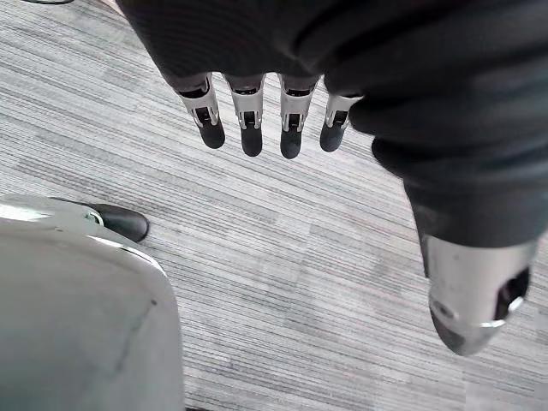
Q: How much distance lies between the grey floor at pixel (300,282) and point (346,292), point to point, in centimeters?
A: about 11.2 centimeters
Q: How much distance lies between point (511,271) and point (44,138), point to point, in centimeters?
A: about 68.3 centimeters
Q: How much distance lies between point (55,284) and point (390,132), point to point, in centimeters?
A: about 16.4 centimeters
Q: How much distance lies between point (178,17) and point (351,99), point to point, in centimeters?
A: about 8.3 centimeters
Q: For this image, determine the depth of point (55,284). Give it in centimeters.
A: about 12.9 centimeters
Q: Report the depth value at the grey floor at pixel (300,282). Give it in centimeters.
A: about 57.0 centimeters
